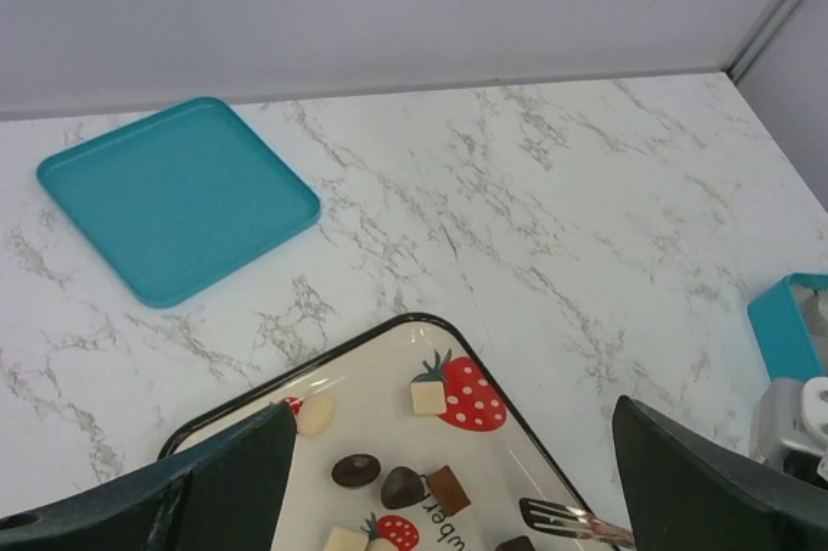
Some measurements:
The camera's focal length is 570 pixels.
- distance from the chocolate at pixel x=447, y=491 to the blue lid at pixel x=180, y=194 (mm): 363
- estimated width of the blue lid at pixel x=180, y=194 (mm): 184
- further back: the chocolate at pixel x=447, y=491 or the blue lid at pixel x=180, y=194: blue lid
